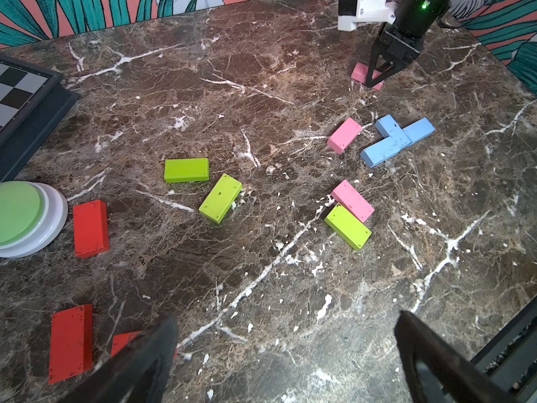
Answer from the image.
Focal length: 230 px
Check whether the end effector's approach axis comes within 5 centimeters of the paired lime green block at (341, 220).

No

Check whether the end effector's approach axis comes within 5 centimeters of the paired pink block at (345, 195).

No

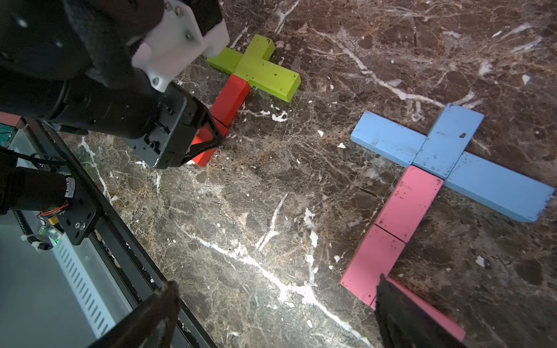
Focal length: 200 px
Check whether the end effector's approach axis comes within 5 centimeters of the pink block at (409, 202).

No

